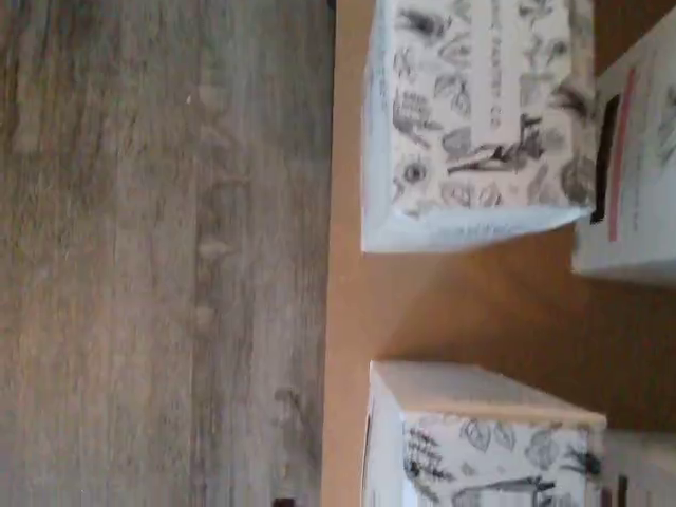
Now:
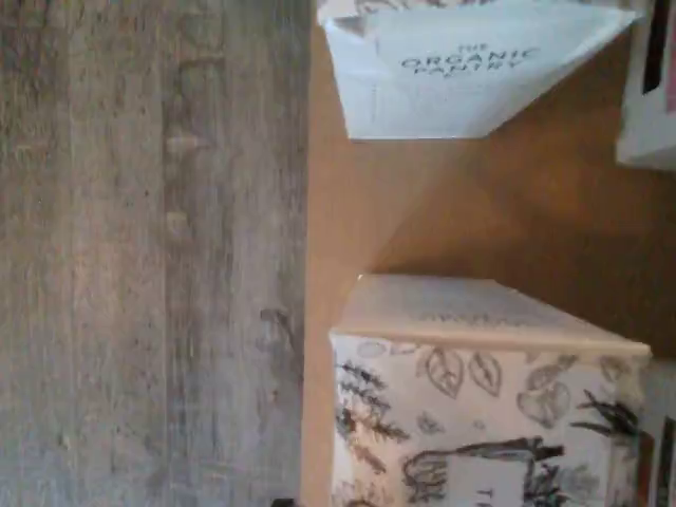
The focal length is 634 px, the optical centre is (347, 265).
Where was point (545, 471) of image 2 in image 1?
[544, 499]
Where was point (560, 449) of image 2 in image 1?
[553, 484]
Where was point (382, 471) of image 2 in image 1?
[437, 502]
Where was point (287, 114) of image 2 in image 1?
[301, 225]
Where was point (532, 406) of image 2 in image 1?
[535, 456]
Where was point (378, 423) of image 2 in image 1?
[434, 469]
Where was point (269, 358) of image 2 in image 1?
[282, 434]
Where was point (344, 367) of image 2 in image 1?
[410, 432]
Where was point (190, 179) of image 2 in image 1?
[218, 278]
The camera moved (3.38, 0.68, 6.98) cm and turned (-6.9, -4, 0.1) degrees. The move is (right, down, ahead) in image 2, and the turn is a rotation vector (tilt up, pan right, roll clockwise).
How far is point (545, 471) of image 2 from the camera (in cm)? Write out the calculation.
In image 1: (544, 499)
Lens distortion: small
Without the rotation = (544, 499) rotated by (6.9, 4, -0.1) degrees = (586, 420)
Parallax in y = 420 - 471 = -51 px
Pixels from centre = 420 - 265 = 155 px
Depth = (focal length × move down - pixels from centre × move ahead) / parallax = (634 × 0.68 - 155 × 6.98) / (-51) = (431.12 - 1081.9) / (-51) = -650.78 / (-51) = 12.8 cm
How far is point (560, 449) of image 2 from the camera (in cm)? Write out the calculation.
In image 1: (553, 484)
Lens distortion: small
Without the rotation = (553, 484) rotated by (6.9, 4, -0.1) degrees = (596, 405)
Parallax in y = 405 - 449 = -44 px
Pixels from centre = 405 - 265 = 140 px
Depth = (focal length × move down - pixels from centre × move ahead) / parallax = (634 × 0.68 - 140 × 6.98) / (-44) = (431.12 - 977.2) / (-44) = -546.08 / (-44) = 12.4 cm
